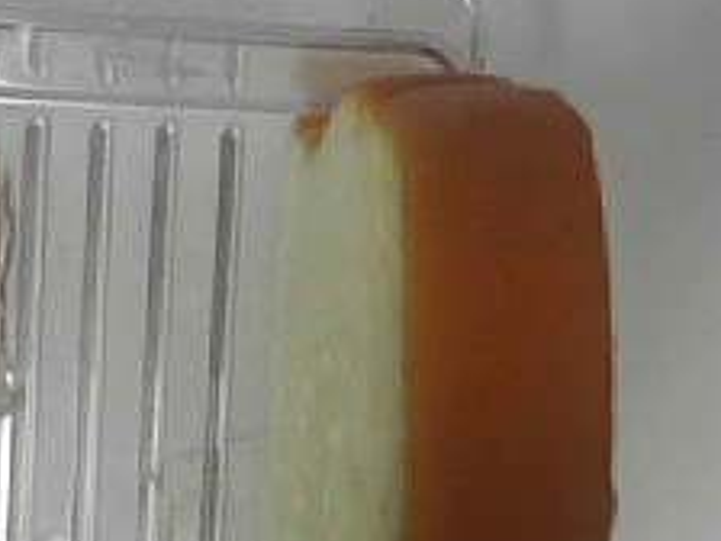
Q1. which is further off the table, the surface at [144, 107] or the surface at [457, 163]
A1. the surface at [457, 163]

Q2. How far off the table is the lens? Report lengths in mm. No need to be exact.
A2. 272 millimeters

